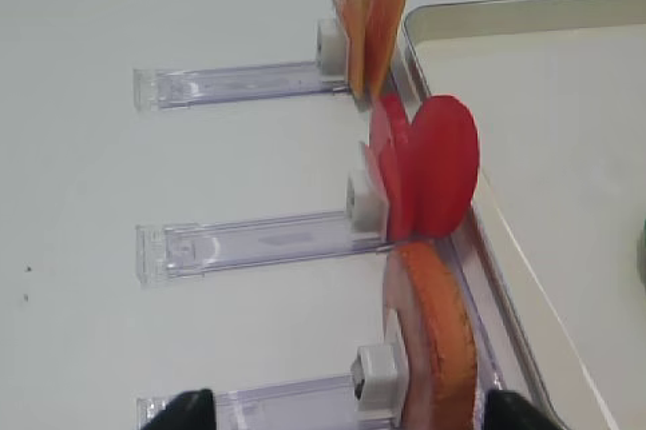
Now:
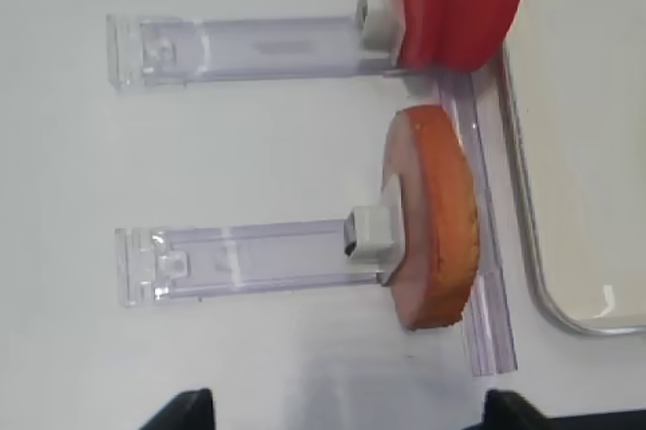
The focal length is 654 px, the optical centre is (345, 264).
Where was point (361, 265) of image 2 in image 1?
[373, 410]
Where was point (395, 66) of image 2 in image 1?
[384, 242]
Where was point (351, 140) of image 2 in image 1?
[352, 306]
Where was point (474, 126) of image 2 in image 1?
[462, 284]
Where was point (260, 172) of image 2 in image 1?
[271, 340]
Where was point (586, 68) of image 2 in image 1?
[553, 231]
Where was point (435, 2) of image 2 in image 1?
[407, 173]
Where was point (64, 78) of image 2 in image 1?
[97, 278]
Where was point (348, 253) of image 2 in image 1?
[358, 394]
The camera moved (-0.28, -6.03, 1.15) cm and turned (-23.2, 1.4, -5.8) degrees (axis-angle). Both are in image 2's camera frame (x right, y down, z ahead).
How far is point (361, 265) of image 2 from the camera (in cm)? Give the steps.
In image 1: (373, 410)
Lens distortion: small
With the camera's turn undone = (373, 410) rotated by (23.2, -1.4, 5.8) degrees = (355, 143)
Parallax in y = 143 - 265 = -122 px
Pixels from centre = 143 - 264 = -121 px
Depth = (focal length · move down - pixels from centre · move ahead) / parallax = (654 · (-6.03) - (-121) · 1.15) / (-122) = (-3943.62 - (-139.15)) / (-122) = -3804.47 / (-122) = 31.2 cm
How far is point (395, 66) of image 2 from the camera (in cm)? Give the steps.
In image 1: (384, 242)
Lens distortion: small
With the camera's turn undone = (384, 242) rotated by (23.2, -1.4, 5.8) degrees = (388, -38)
Parallax in y = -38 - 66 = -104 px
Pixels from centre = -38 - 264 = -302 px
Depth = (focal length · move down - pixels from centre · move ahead) / parallax = (654 · (-6.03) - (-302) · 1.15) / (-104) = (-3943.62 - (-347.3)) / (-104) = -3596.32 / (-104) = 34.6 cm
